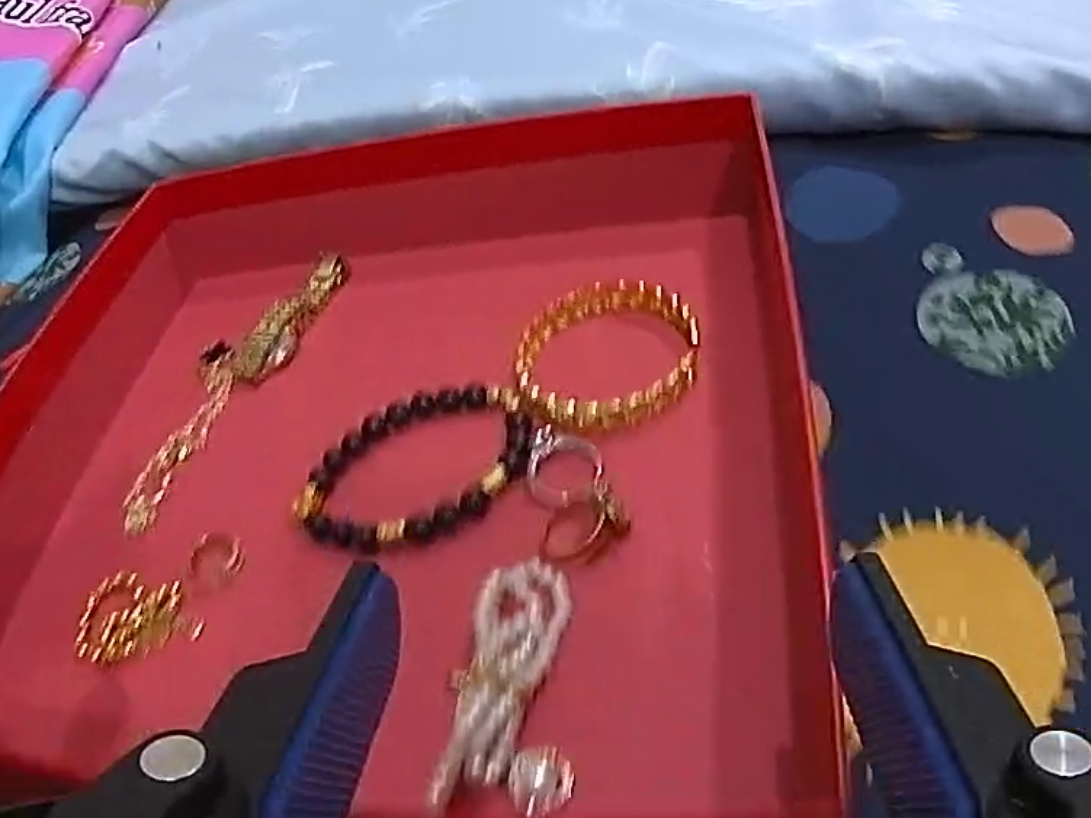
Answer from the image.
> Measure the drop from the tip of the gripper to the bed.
Roughly 0.072 m
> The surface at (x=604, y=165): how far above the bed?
Roughly 0.027 m
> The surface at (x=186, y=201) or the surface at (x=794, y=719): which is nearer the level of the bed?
The surface at (x=794, y=719)
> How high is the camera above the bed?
Roughly 0.184 m
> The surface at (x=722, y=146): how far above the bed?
Roughly 0.030 m
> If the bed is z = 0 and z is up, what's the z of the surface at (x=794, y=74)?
Roughly 0.031 m
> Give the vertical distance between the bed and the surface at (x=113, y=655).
Roughly 0.000 m
